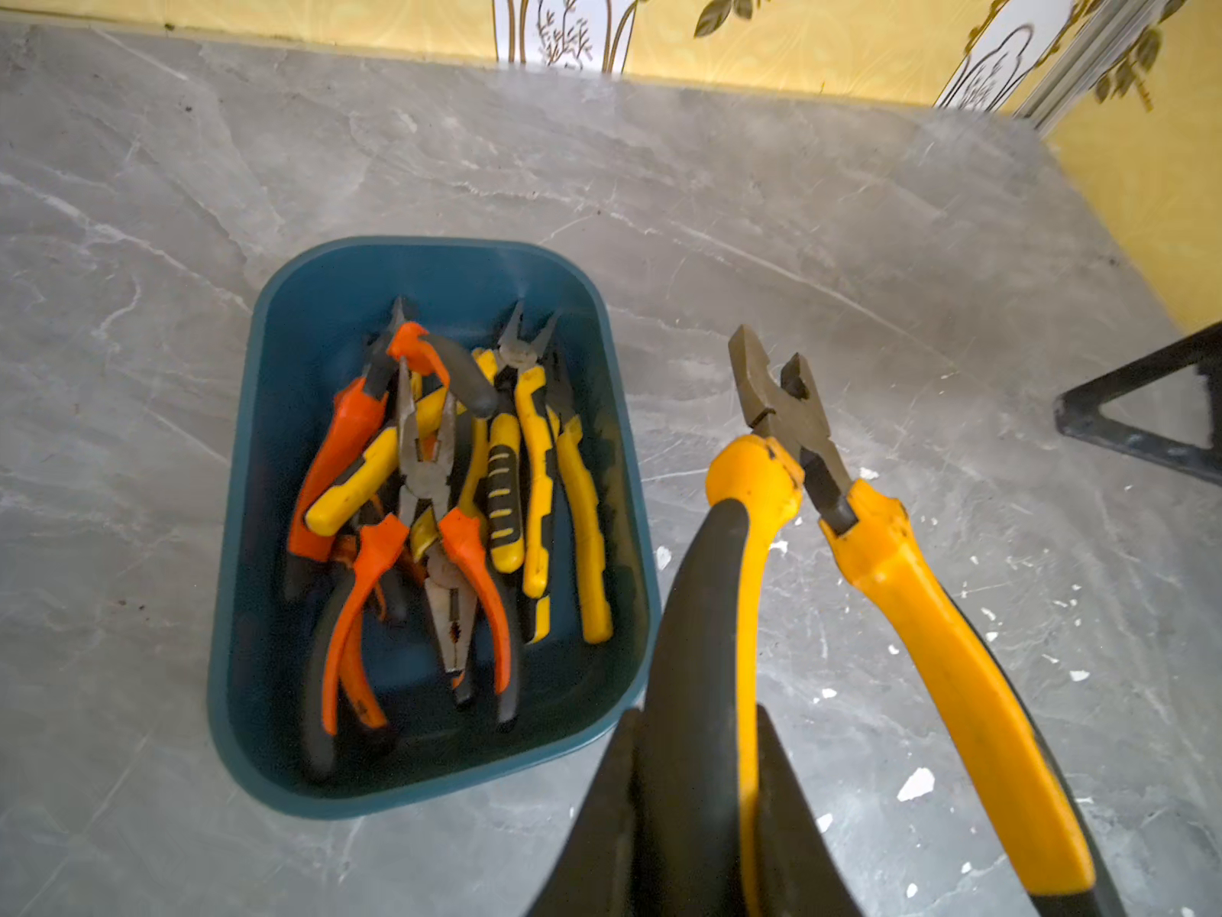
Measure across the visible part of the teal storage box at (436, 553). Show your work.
Actual size ~ 24.6 cm
Endpoints: (428, 797), (448, 239)
Size in the image = sqrt((448 - 428)**2 + (797 - 239)**2) = 558 px
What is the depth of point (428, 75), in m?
0.42
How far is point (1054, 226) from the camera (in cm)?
59.1
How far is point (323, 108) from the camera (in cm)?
37.5
